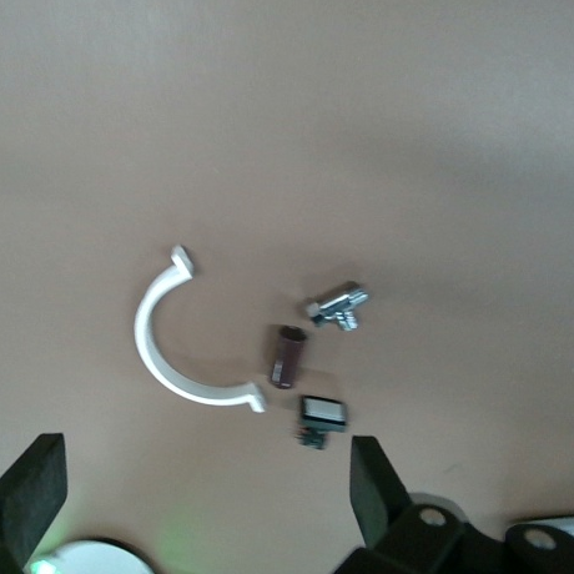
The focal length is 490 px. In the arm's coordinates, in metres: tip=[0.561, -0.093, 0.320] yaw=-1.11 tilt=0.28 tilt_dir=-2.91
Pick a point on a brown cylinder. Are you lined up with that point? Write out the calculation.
Brown cylinder: at (286, 356)
Where the gripper would land: (249, 224)
Error right in the picture ~ 0.037 m
Error up in the picture ~ -0.132 m
Picture right, in the arm's axes = (cos(yaw), sin(yaw)) = (cos(-1.11), sin(-1.11)) = (0.445, -0.896)
Picture up, in the arm's axes = (-sin(yaw), cos(yaw)) = (0.896, 0.445)
Move = error right * picture right + error up * picture up = 0.037 * (0.445, -0.896) + (-0.132) * (0.896, 0.445) = (-0.102, -0.092) m
New position = tip + move = (0.561, -0.093) + (-0.102, -0.092) = (0.459, -0.185) m
Length of the move = sqrt((-0.102)**2 + (-0.092)**2) = 0.137 m
Lined up (within 0.02 m)? 0.137 >= 0.02, so no
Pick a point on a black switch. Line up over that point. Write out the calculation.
Black switch: at (322, 416)
Where the gripper would land: (249, 224)
Error right in the picture ~ 0.077 m
Error up in the picture ~ -0.206 m
Picture right, in the arm's axes = (cos(yaw), sin(yaw)) = (cos(-1.11), sin(-1.11)) = (0.445, -0.896)
Picture up, in the arm's axes = (-sin(yaw), cos(yaw)) = (0.896, 0.445)
Move = error right * picture right + error up * picture up = 0.077 * (0.445, -0.896) + (-0.206) * (0.896, 0.445) = (-0.150, -0.161) m
New position = tip + move = (0.561, -0.093) + (-0.150, -0.161) = (0.411, -0.254) m
Length of the move = sqrt((-0.150)**2 + (-0.161)**2) = 0.220 m
Lined up before moving (within 0.02 m)? 0.220 >= 0.02, so no
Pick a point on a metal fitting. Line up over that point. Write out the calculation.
Metal fitting: at (338, 307)
Where the gripper would land: (249, 224)
Error right in the picture ~ 0.088 m
Error up in the picture ~ -0.079 m
Picture right, in the arm's axes = (cos(yaw), sin(yaw)) = (cos(-1.11), sin(-1.11)) = (0.445, -0.896)
Picture up, in the arm's axes = (-sin(yaw), cos(yaw)) = (0.896, 0.445)
Move = error right * picture right + error up * picture up = 0.088 * (0.445, -0.896) + (-0.079) * (0.896, 0.445) = (-0.032, -0.114) m
New position = tip + move = (0.561, -0.093) + (-0.032, -0.114) = (0.529, -0.207) m
Length of the move = sqrt((-0.032)**2 + (-0.114)**2) = 0.118 m
Lined up before moving (within 0.02 m)? 0.118 >= 0.02, so no
